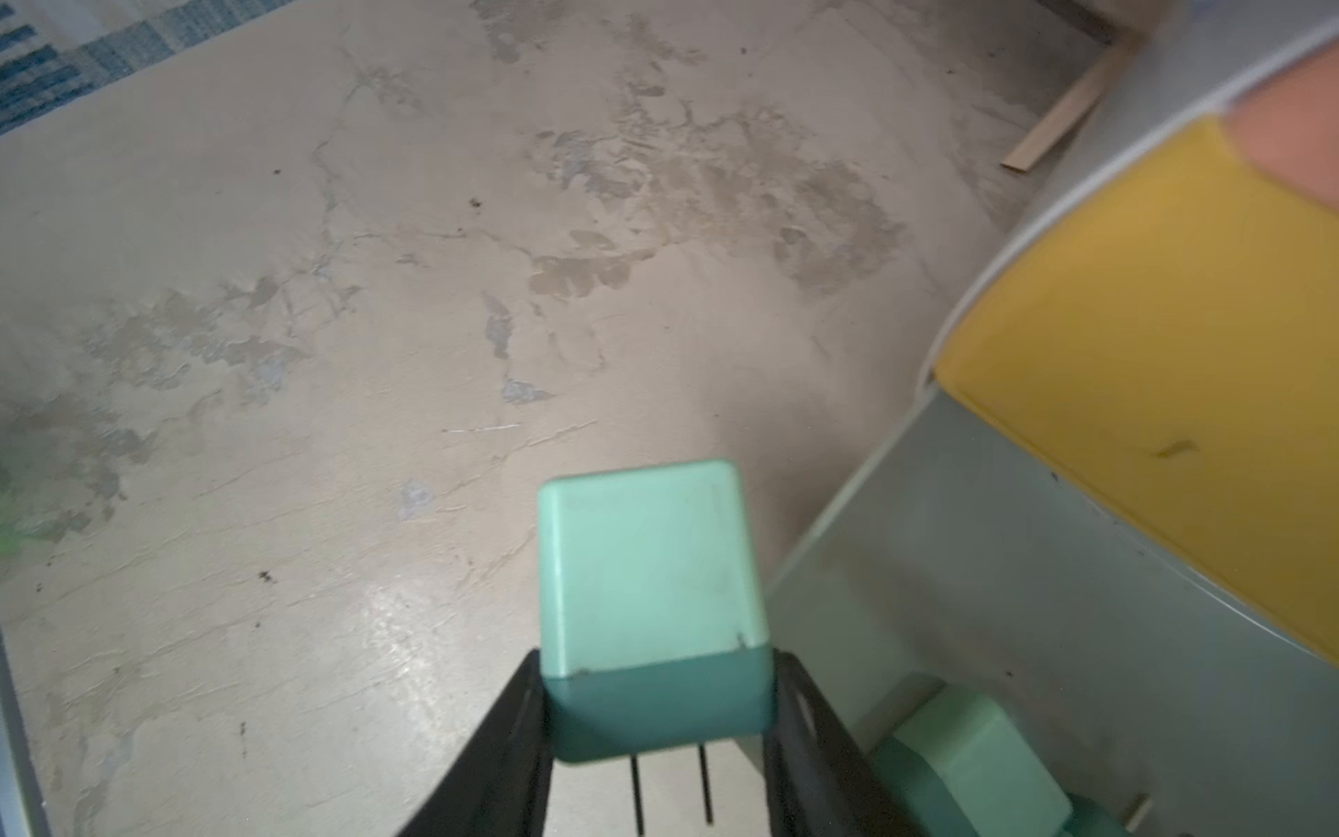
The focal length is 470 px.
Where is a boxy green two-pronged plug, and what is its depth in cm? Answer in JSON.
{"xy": [653, 620], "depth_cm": 8.2}
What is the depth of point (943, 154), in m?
0.303
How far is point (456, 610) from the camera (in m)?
0.215
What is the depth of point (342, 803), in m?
0.191
